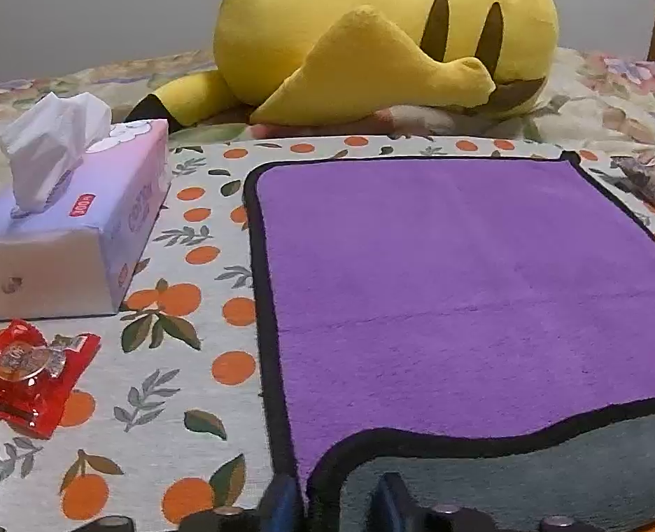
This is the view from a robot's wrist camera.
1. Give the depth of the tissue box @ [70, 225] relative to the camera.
23.6 cm
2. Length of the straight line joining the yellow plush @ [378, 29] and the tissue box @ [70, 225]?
31.0 cm
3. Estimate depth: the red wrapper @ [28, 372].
21.0 cm
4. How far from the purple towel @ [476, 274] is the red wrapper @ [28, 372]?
24.3 cm
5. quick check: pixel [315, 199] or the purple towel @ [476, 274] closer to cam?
The purple towel @ [476, 274]
